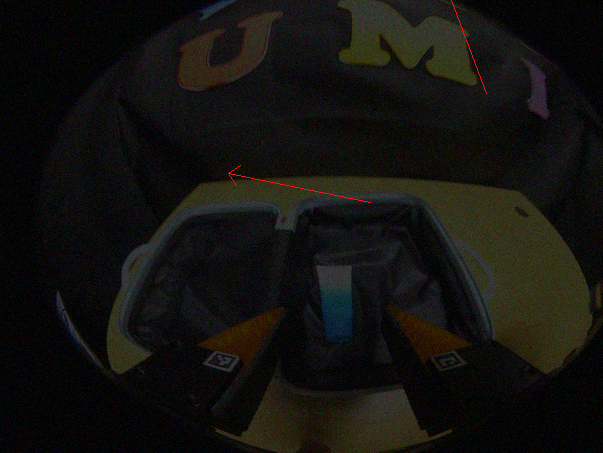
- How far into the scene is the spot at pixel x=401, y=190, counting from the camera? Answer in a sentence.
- From the viewpoint of this photo, the spot at pixel x=401, y=190 is 0.439 m away.
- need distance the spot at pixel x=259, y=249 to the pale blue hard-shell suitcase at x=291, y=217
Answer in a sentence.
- The spot at pixel x=259, y=249 and the pale blue hard-shell suitcase at x=291, y=217 are 0.067 m apart.
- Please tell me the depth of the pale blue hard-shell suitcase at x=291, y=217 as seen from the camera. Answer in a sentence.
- The range from the camera to the pale blue hard-shell suitcase at x=291, y=217 is 0.283 m.
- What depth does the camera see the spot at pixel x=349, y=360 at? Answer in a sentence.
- In this image, the depth of the spot at pixel x=349, y=360 is roughly 0.172 m.
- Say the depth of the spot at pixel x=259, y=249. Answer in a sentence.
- The range from the camera to the spot at pixel x=259, y=249 is 0.259 m.
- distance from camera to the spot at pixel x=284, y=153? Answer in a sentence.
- In camera coordinates, the spot at pixel x=284, y=153 has a depth of 0.463 m.
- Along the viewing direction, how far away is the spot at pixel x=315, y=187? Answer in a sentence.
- Measured from the camera, the spot at pixel x=315, y=187 is 0.474 m away.
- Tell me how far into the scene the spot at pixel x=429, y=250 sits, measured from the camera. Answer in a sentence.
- The spot at pixel x=429, y=250 appears at a camera distance of 0.246 m.
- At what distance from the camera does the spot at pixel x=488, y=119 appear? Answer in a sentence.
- From the look of it, the spot at pixel x=488, y=119 is 0.268 m from the camera.
